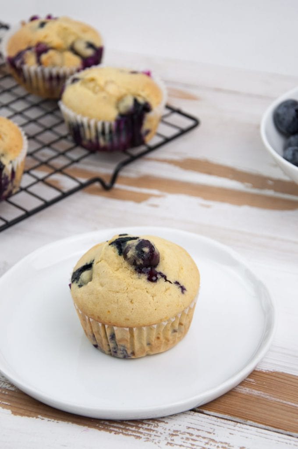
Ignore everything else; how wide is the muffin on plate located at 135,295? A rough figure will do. 70mm.
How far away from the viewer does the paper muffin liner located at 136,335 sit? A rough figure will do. 516mm.
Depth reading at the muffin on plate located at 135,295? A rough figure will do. 513mm.
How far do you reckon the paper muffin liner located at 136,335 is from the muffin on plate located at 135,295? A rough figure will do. 22mm.
